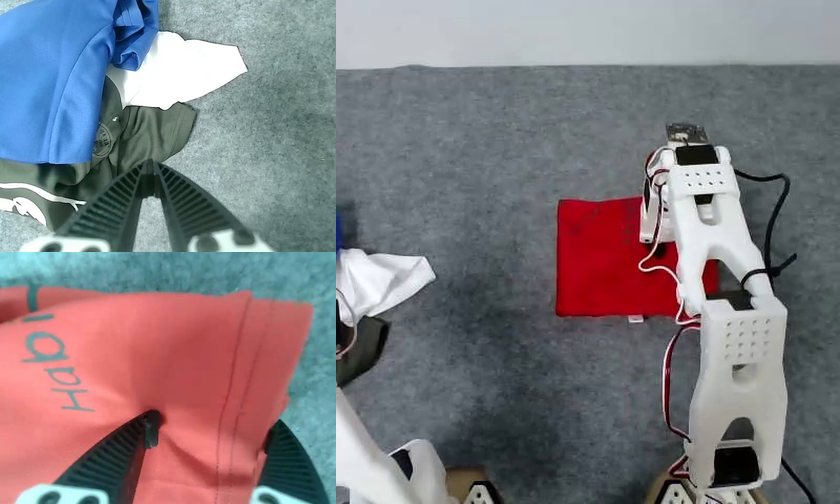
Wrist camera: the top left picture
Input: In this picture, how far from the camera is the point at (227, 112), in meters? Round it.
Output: Around 0.26 meters
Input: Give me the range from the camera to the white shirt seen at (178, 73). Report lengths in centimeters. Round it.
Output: Around 26 centimeters
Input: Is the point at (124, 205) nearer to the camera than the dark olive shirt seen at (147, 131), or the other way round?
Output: The point at (124, 205)
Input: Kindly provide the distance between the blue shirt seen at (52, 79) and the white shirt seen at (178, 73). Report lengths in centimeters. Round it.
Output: Around 12 centimeters
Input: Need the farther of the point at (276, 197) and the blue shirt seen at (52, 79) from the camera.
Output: The point at (276, 197)
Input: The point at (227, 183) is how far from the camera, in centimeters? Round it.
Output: Around 26 centimeters
